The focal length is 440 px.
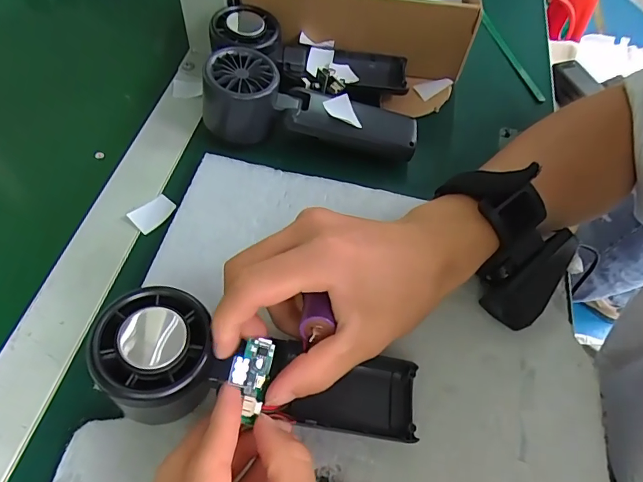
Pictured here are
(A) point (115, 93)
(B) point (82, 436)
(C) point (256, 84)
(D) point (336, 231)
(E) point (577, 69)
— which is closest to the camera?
(D) point (336, 231)

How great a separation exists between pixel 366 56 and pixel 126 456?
342 mm

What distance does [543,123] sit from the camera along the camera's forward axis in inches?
12.43

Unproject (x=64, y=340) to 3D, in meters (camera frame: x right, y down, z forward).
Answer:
(-0.154, 0.060, 0.264)

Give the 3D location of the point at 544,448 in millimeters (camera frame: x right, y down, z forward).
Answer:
(122, 113, 241)

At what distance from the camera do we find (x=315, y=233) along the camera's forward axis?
0.198m

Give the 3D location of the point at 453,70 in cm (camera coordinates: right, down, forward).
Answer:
(11.7, -15.2, 39.1)

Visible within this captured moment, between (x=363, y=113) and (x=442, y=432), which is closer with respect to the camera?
(x=442, y=432)

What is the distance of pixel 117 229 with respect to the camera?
30.2cm

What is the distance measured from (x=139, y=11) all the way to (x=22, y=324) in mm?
342

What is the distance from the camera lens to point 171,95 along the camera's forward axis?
0.372 m

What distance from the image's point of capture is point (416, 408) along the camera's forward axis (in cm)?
25.1

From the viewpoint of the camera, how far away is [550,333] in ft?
0.912

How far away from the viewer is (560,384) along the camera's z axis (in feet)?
0.854

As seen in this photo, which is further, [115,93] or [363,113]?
[115,93]

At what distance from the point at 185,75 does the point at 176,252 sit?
0.616 ft

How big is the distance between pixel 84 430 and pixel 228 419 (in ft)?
0.322

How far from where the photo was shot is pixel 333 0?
35.0 cm

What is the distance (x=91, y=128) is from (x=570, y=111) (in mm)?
510

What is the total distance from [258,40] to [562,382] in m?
0.318

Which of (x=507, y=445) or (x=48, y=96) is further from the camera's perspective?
(x=48, y=96)

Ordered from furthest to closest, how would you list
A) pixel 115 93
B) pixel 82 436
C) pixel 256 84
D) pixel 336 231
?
pixel 115 93
pixel 256 84
pixel 82 436
pixel 336 231

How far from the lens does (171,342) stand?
0.202 metres
